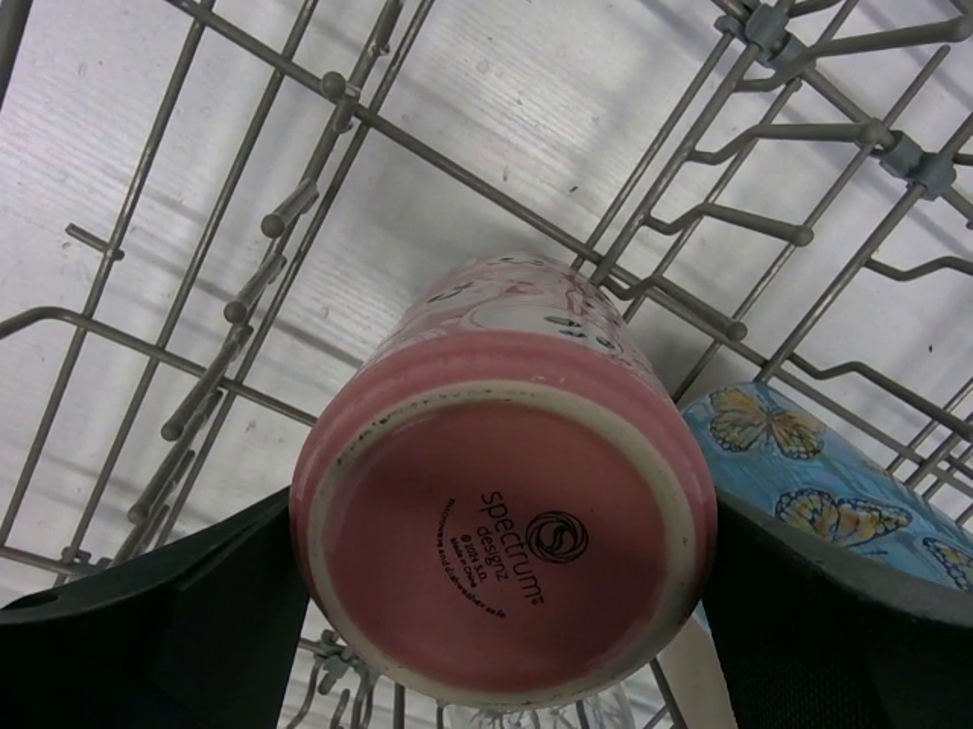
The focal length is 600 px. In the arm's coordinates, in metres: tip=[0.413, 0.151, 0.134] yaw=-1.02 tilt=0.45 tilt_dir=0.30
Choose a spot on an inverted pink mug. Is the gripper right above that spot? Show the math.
Inverted pink mug: pixel (502, 501)
Going straight down, the gripper lands at: (492, 445)
Offset right in the picture ≈ -0.001 m
Offset up in the picture ≈ 0.009 m, after correcting for the viewing angle (in raw pixels, the point is below the landing spot)
Picture right, in the arm's axes = (cos(yaw), sin(yaw)) = (cos(-1.02), sin(-1.02)) = (0.523, -0.852)
Picture up, in the arm's axes = (-sin(yaw), cos(yaw)) = (0.852, 0.523)
Move = offset right × picture right + offset up × picture up = -0.001 × (0.523, -0.852) + 0.009 × (0.852, 0.523) = (0.007, 0.006) m
Goal = tip + move = (0.413, 0.151) + (0.007, 0.006) = (0.420, 0.157) m
Distance to move = √(0.007² + 0.006²) = 0.009 m
Lined up (within 0.02 m)? 0.009 < 0.02, so yes
